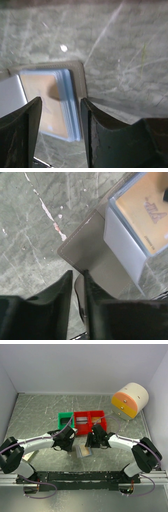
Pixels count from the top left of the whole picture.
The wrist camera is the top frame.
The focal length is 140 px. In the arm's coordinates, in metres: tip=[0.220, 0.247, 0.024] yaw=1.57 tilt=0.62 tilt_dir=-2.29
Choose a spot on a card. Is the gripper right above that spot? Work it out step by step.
Card: at (44, 105)
Spot straight below the gripper: (65, 96)
Error right in the image ≈ -0.030 m
Error up in the image ≈ -0.023 m
Image right, in the arm's axes = (cos(yaw), sin(yaw)) = (cos(1.57), sin(1.57)) = (0.001, 1.000)
Image up, in the arm's axes = (-sin(yaw), cos(yaw)) = (-1.000, 0.001)
Move = error right × image right + error up × image up = -0.030 × (0.001, 1.000) + (-0.023) × (-1.000, 0.001) = (0.023, -0.030) m
New position = tip + move = (0.220, 0.247) + (0.023, -0.030) = (0.243, 0.217) m
Distance to move = √(0.023² + (-0.030)²) = 0.038 m
Lined up (within 0.02 m)? 0.038 ≥ 0.02, so no
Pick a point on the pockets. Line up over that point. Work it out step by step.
Pockets: at (69, 101)
Spot straight below the gripper: (65, 96)
Error right in the image ≈ 0.004 m
Error up in the image ≈ -0.008 m
Image right, in the arm's axes = (cos(yaw), sin(yaw)) = (cos(1.57), sin(1.57)) = (0.001, 1.000)
Image up, in the arm's axes = (-sin(yaw), cos(yaw)) = (-1.000, 0.001)
Move = error right × image right + error up × image up = 0.004 × (0.001, 1.000) + (-0.008) × (-1.000, 0.001) = (0.008, 0.004) m
New position = tip + move = (0.220, 0.247) + (0.008, 0.004) = (0.228, 0.251) m
Distance to move = √(0.008² + 0.004²) = 0.009 m
Lined up before moving (within 0.02 m)? 0.009 < 0.02, so yes
